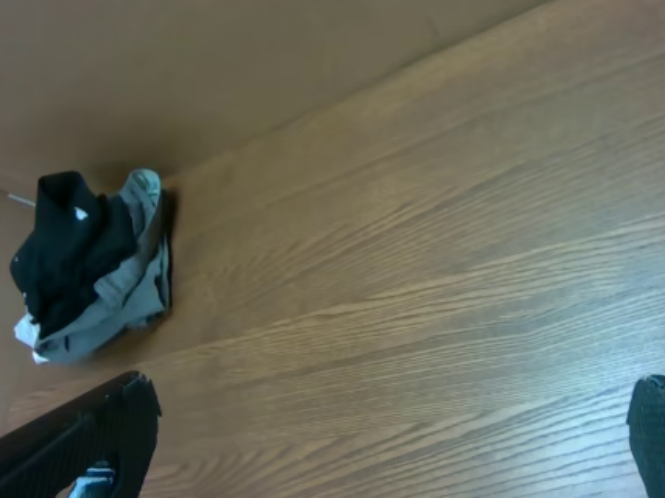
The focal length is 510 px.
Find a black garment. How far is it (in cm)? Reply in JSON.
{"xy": [80, 241], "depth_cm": 80.3}
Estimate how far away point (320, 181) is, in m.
0.802
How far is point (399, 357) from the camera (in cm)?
60.6
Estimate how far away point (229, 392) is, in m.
0.703
